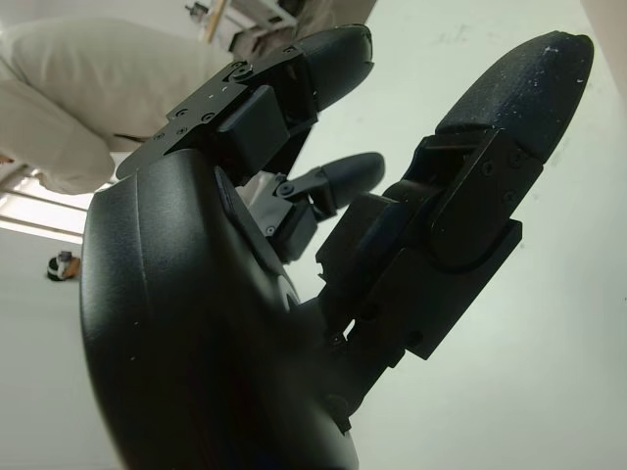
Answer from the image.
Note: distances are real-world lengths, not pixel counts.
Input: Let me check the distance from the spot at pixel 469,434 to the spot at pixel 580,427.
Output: 0.073 m
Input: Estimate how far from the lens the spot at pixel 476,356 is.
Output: 0.225 m
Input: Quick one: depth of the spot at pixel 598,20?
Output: 0.168 m
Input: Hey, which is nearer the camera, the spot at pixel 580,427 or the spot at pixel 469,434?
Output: The spot at pixel 580,427
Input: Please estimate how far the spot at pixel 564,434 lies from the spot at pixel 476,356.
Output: 0.065 m
